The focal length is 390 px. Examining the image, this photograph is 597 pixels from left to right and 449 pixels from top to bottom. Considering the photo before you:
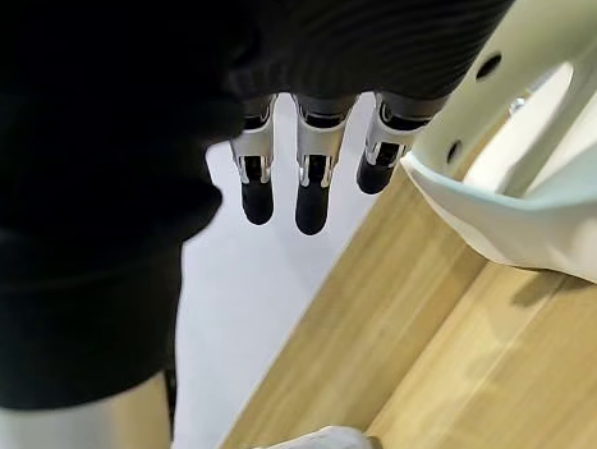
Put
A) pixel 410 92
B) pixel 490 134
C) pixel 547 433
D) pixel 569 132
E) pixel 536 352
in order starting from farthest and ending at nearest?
pixel 490 134, pixel 569 132, pixel 536 352, pixel 547 433, pixel 410 92

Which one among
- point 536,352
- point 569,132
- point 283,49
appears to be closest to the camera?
point 283,49

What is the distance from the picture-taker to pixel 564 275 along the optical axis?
0.474 feet

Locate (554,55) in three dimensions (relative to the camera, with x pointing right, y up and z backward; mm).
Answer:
(113, 75, -180)

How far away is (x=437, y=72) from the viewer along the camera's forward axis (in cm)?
8.0

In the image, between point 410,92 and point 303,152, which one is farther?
point 303,152

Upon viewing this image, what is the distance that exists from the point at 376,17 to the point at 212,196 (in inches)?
1.41

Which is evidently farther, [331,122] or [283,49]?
[331,122]

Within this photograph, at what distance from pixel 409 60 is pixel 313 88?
0.02 meters

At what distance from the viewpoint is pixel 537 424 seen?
4.61 inches

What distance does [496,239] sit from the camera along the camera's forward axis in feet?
0.50

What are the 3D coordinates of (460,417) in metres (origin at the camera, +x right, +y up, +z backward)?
(0.063, -0.075, -0.150)

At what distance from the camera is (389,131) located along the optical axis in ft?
0.42

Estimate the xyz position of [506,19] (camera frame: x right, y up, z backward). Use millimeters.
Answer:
(81, 80, -158)

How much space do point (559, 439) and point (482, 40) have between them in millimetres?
107

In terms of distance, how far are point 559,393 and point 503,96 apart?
0.430ft

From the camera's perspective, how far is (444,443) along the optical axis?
14.9 cm

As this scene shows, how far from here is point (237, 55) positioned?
1.99 inches

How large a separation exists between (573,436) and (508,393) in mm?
31

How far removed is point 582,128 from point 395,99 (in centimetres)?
11.8

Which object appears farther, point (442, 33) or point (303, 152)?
point (303, 152)

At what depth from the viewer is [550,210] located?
0.12 metres

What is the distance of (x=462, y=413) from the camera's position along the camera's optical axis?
0.497 ft
